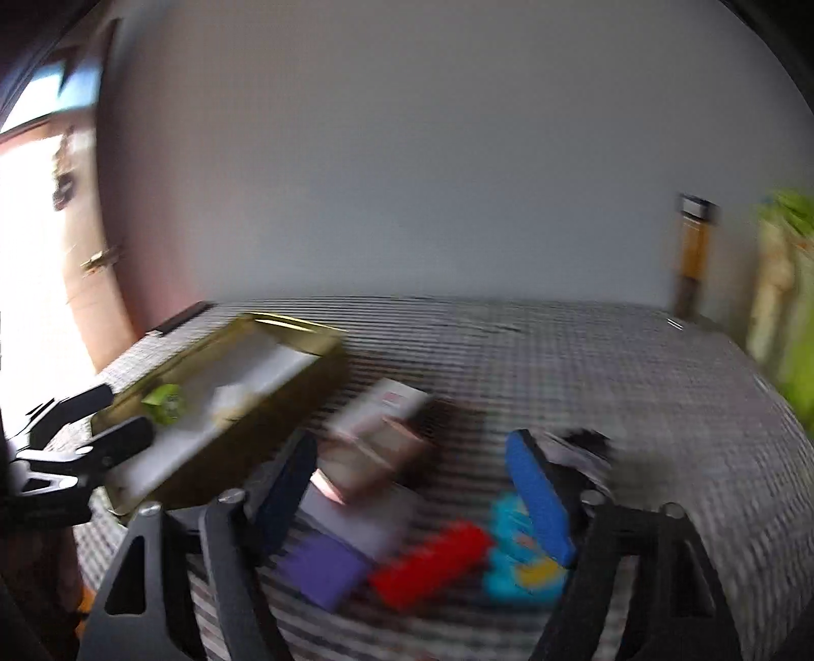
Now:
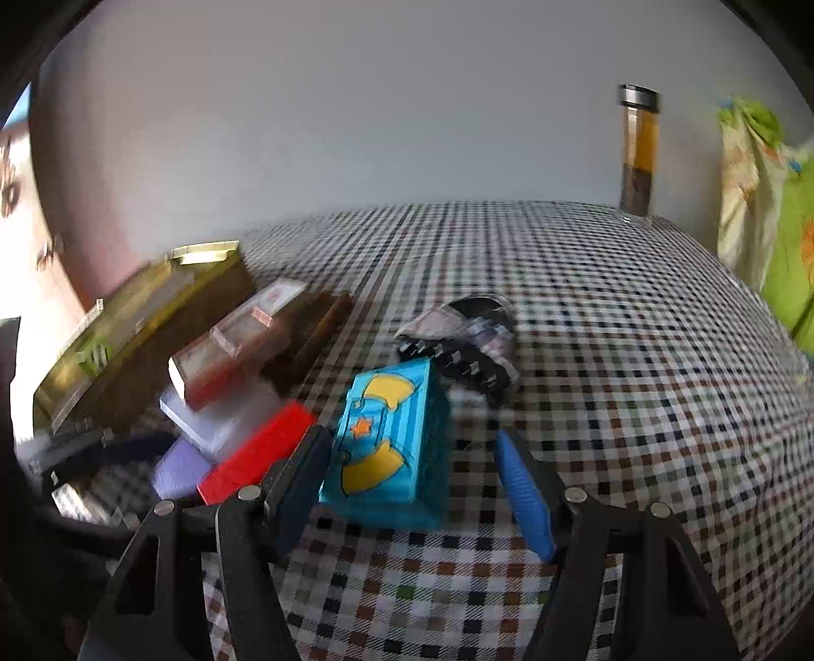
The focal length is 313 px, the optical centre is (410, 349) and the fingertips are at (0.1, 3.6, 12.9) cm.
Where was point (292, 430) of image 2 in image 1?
[473, 543]
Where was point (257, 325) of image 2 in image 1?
[397, 435]
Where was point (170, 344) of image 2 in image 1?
[274, 425]
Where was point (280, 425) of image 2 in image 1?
[458, 537]
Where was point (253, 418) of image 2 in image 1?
[399, 521]
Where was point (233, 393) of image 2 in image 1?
[372, 495]
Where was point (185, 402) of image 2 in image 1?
[332, 503]
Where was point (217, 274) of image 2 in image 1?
[318, 358]
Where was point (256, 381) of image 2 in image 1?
[394, 485]
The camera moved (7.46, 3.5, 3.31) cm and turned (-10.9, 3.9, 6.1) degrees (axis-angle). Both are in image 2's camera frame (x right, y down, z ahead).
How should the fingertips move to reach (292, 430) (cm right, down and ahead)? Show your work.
Same point in image 1: (473, 543)
Lens distortion: too large to triangulate
Depth ≈ 12.4 cm
Right of the camera ≈ -5.1 cm
Down from the camera ≈ 3.4 cm
Offset = (right, down, depth) − fingertips = (-5.1, 3.4, 12.4) − (0.1, 3.6, 12.9) = (-5.2, -0.2, -0.5) cm
Would the fingertips close on that exact spot? no
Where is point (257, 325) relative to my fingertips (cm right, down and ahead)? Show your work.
Same point in image 1: (397, 435)
Lens distortion: too large to triangulate
Depth ≈ 17.1 cm
Right of the camera ≈ -9.2 cm
Down from the camera ≈ -1.5 cm
Offset = (right, down, depth) − fingertips = (-9.2, -1.5, 17.1) − (0.1, 3.6, 12.9) = (-9.3, -5.1, 4.2) cm
Would the fingertips close on that exact spot? no
